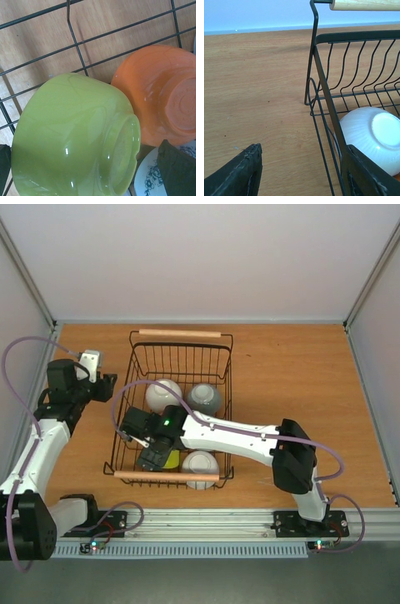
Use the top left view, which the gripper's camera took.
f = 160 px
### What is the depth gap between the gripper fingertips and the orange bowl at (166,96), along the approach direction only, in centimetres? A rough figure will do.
Approximately 5 cm

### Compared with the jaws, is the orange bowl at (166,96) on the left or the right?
Right

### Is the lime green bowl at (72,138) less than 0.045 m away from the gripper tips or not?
Yes

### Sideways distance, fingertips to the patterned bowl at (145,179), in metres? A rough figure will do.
Right 0.07 m

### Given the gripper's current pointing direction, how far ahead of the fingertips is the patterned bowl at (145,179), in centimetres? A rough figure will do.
Approximately 6 cm

